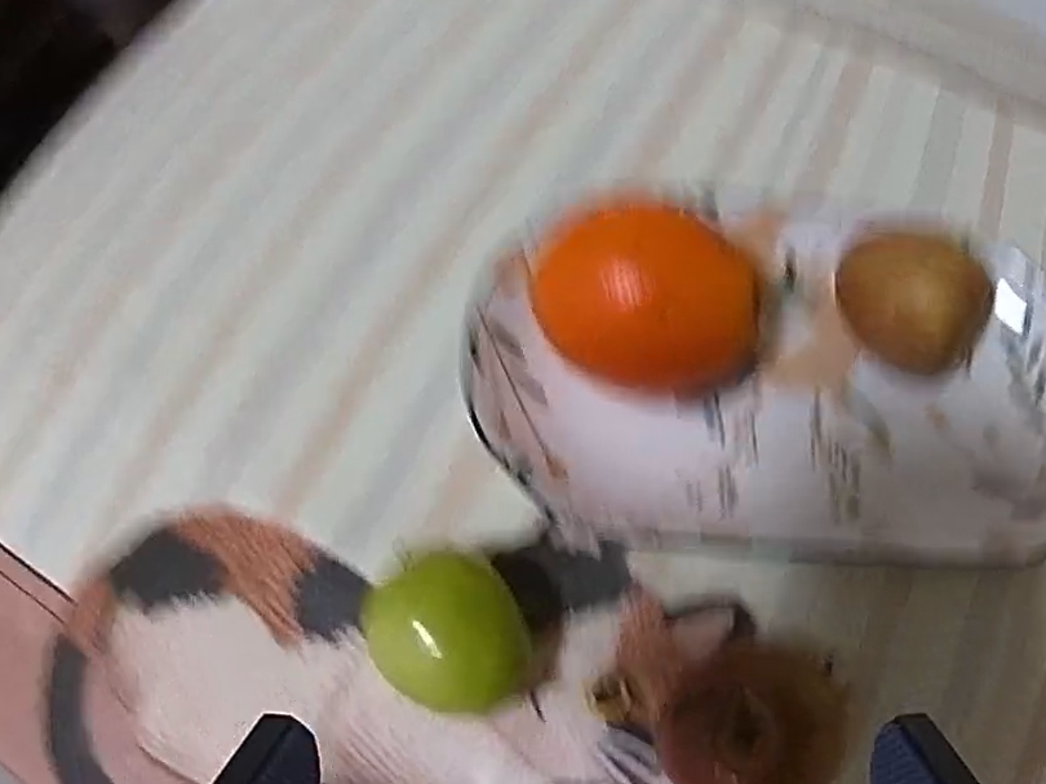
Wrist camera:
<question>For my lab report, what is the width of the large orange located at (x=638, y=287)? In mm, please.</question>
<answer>81 mm</answer>
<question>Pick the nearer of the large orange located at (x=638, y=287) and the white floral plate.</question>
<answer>The large orange</answer>
